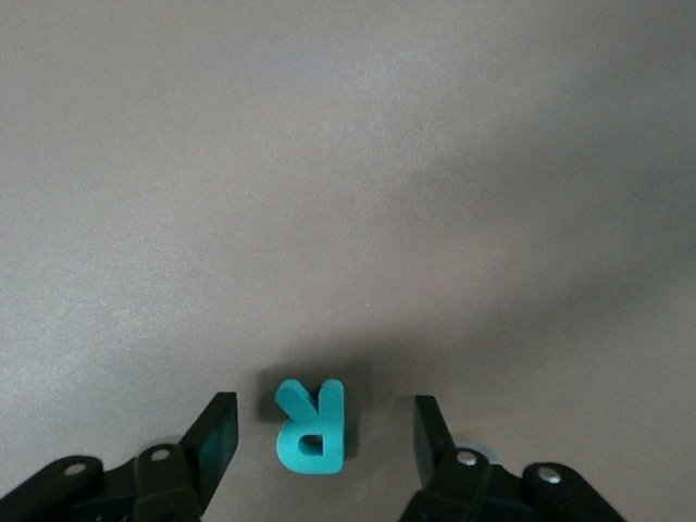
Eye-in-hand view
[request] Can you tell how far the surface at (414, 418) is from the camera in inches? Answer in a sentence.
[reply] It's 5.9 inches away.
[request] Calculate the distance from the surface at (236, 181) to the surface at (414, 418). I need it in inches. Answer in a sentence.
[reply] The distance is about 4.3 inches.
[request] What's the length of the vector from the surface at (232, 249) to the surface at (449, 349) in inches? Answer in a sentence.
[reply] It comes to 3.6 inches.
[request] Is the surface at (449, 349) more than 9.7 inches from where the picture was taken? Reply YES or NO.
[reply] NO
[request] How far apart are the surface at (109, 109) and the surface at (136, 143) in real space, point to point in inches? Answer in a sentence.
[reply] That's roughly 0.6 inches.
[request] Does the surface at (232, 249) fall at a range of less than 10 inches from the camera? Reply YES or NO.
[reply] YES
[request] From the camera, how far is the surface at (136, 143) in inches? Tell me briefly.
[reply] Around 6.2 inches.
